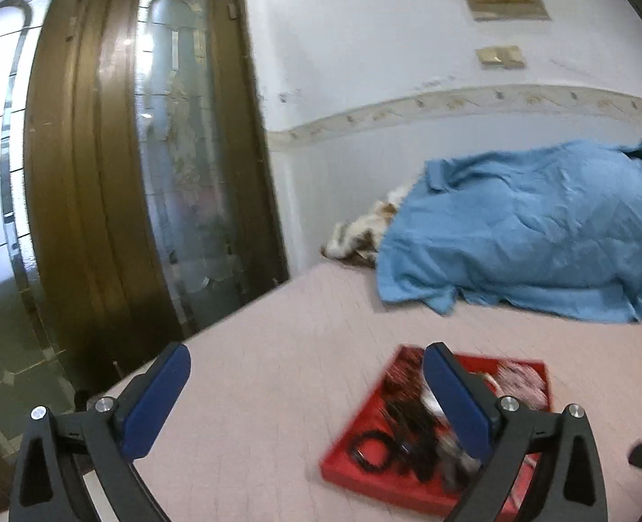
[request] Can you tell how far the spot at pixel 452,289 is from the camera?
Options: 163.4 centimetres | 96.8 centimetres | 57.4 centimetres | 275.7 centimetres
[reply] 57.4 centimetres
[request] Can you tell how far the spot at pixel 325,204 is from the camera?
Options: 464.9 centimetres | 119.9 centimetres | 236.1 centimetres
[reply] 119.9 centimetres
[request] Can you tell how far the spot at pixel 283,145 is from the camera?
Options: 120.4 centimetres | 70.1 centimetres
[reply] 120.4 centimetres
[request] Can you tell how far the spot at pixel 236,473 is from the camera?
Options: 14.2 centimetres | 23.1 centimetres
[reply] 23.1 centimetres
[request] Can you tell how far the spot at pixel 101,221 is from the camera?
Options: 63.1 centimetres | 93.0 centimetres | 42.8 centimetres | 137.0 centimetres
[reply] 63.1 centimetres
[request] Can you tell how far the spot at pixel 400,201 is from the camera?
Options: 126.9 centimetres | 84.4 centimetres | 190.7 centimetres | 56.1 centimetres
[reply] 84.4 centimetres
